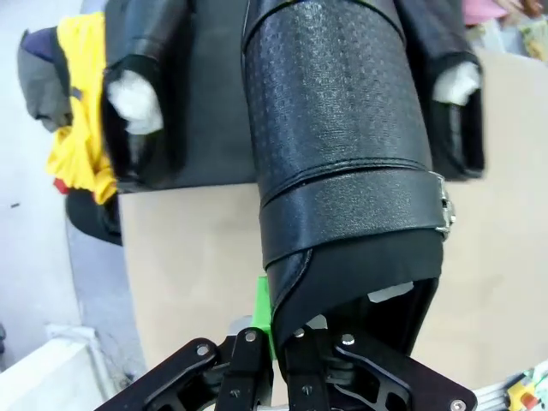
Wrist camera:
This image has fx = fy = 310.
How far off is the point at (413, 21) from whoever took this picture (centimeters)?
About 26.0 cm.
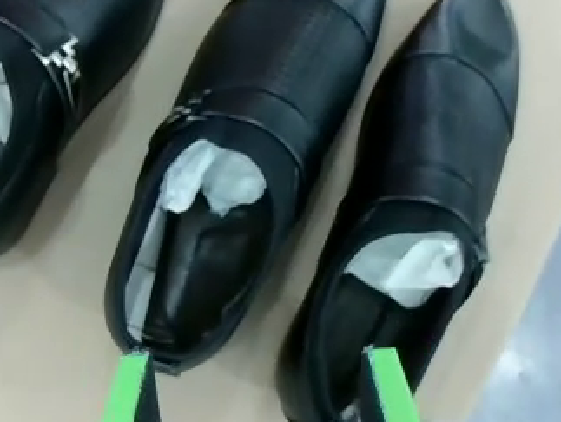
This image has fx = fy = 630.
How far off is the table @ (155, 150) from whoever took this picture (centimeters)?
About 29.1 cm.
